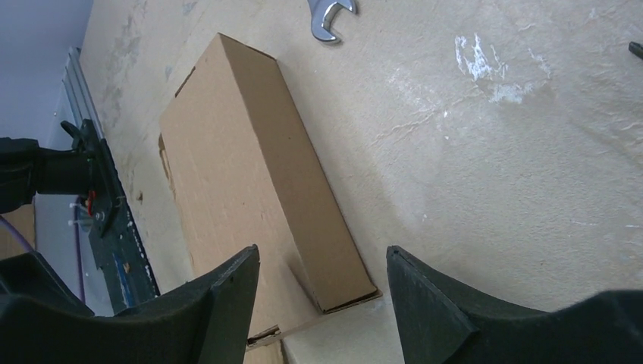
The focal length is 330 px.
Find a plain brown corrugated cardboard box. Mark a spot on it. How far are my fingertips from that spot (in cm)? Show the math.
Where the fingertips would meet: pixel (323, 244), depth ≈ 14.8 cm
Plain brown corrugated cardboard box: pixel (249, 183), depth ≈ 18.1 cm
Forward = object depth - fingertip depth = 18.1 - 14.8 = 3.3 cm
Right of the fingertips ≈ -4.1 cm
Down from the fingertips ≈ -2.8 cm
Distance = √(forward² + right² + down²) = √(3.3² + (-4.1)² + (-2.8)²) = 6.0 cm
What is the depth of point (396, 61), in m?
0.18
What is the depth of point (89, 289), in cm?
49.6
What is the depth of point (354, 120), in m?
0.20
